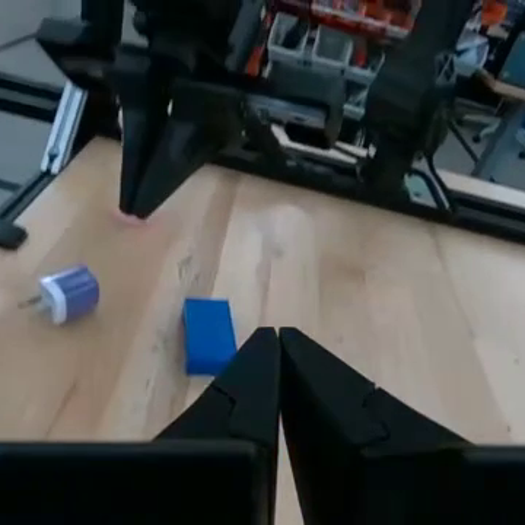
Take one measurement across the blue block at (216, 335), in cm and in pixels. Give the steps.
True size ≈ 3.4 cm
Edge pixels: (186, 337), (234, 334)
Size in pixels = √((234 - 186)² + (337 - 334)²) = 48 px
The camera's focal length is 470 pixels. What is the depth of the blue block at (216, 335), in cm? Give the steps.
Depth = focal length · true size / size in pixels = 470 · 3.4 / 48 = 33.3 cm
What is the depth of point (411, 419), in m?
0.063
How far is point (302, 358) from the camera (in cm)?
8.6
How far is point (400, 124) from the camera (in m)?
0.534
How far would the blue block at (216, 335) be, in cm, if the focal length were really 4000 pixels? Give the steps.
Depth = focal length · true size / size in pixels = 4000 · 3.4 / 48 = 283.3 cm
